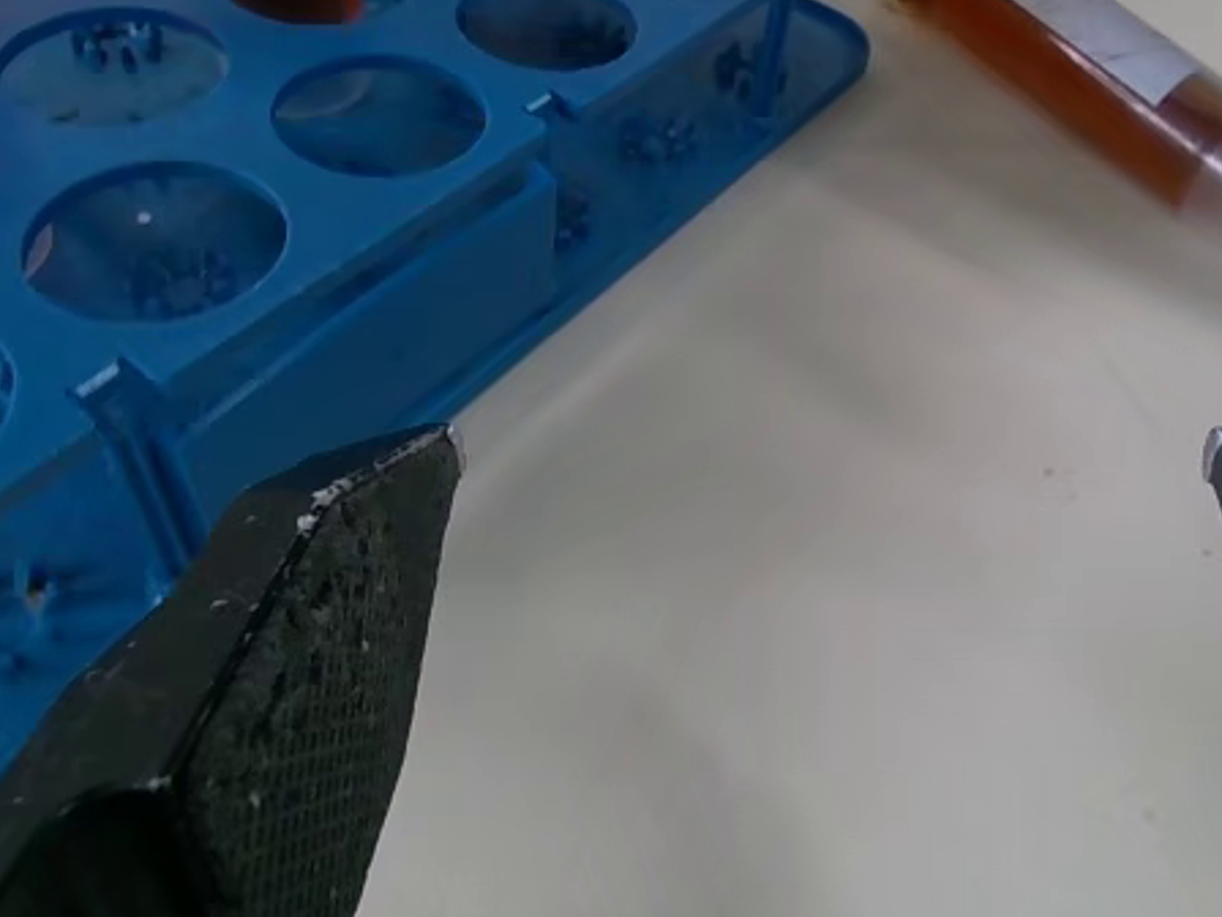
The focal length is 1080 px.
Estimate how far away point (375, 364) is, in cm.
15.2
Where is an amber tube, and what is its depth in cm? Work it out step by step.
Pixel: (1174, 126)
Endpoints: (1054, 116), (1131, 13)
Span in pixels = √((1131 - 1054)² + (116 - 13)²) = 129 px
Actual span ≈ 2.7 cm
Depth = focal length × actual span / span in pixels = 1080 × 2.7 / 129 = 22.6 cm
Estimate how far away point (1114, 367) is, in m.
0.209
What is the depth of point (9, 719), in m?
0.133
